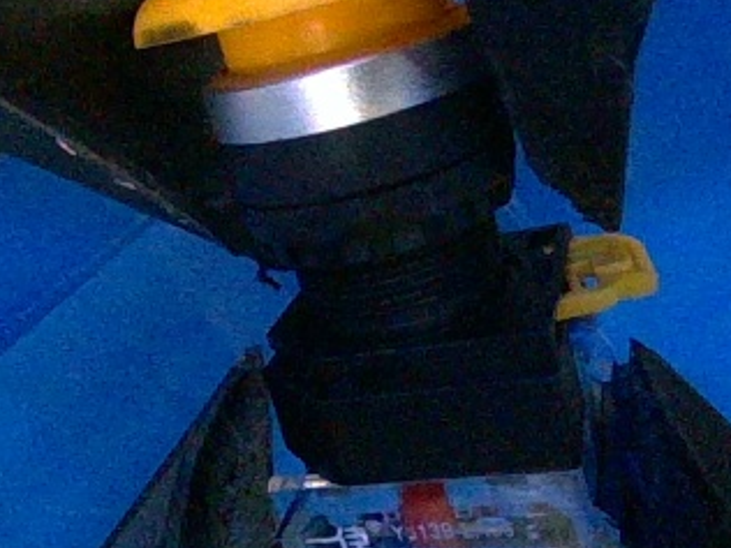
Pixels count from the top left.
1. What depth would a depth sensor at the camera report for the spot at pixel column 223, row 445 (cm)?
8 cm.
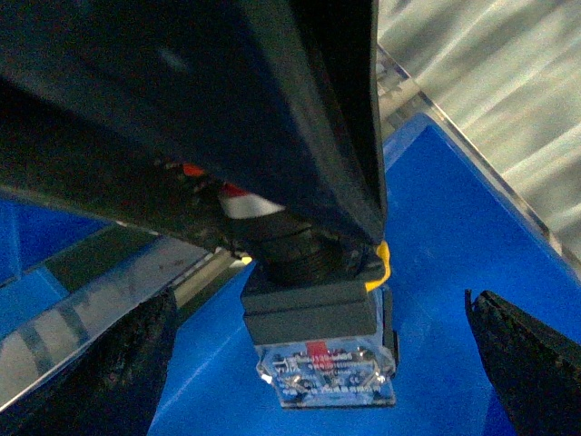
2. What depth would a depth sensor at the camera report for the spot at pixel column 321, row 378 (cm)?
10 cm.
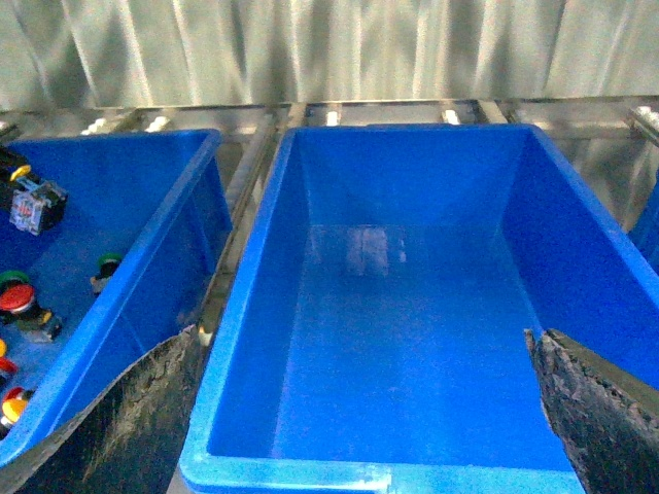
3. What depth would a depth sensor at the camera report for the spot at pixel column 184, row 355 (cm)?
9 cm.
